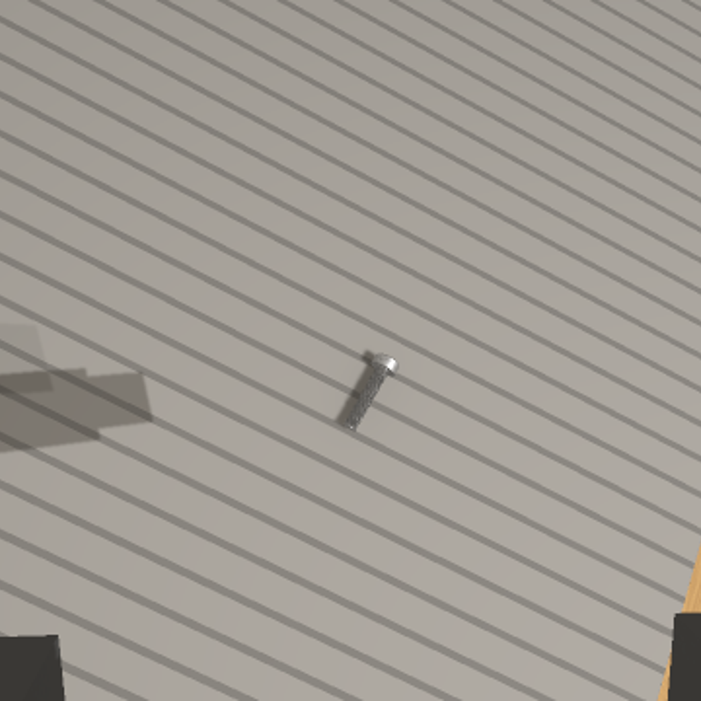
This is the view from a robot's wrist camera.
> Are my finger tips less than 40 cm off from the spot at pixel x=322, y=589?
yes
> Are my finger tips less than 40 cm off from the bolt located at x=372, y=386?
yes
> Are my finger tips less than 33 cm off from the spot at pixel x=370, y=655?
yes
